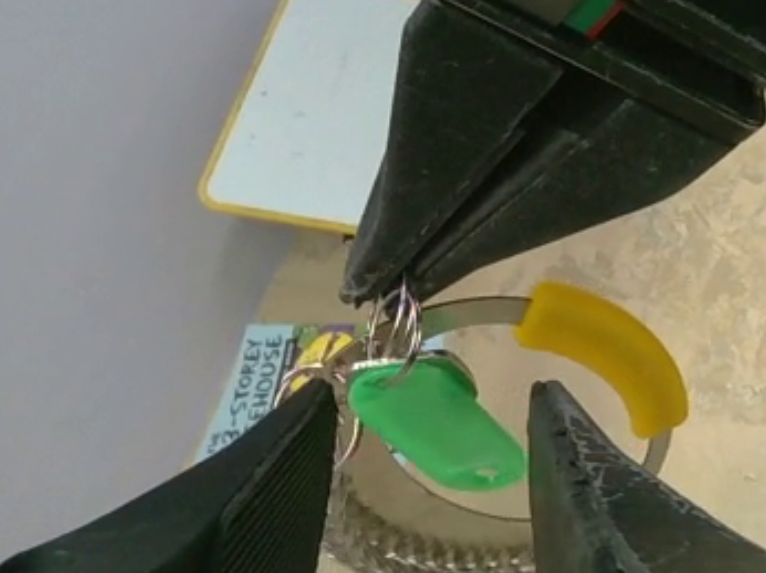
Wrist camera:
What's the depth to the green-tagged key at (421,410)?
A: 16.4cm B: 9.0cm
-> A
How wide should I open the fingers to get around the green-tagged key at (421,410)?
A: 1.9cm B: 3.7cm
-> A
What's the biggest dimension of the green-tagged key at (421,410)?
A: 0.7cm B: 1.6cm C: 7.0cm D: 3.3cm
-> D
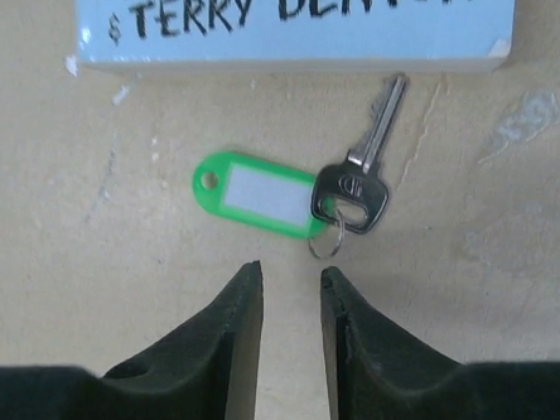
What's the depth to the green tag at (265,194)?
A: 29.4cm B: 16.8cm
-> B
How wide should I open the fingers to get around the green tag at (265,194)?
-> 2.2cm
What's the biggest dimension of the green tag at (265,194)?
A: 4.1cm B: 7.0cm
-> A
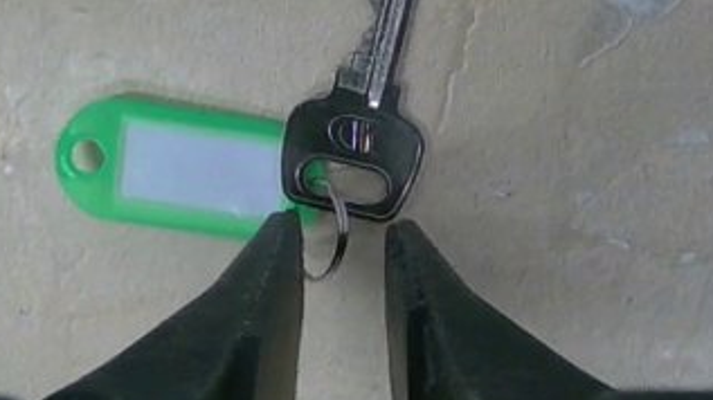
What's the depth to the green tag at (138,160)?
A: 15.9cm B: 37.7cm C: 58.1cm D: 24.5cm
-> A
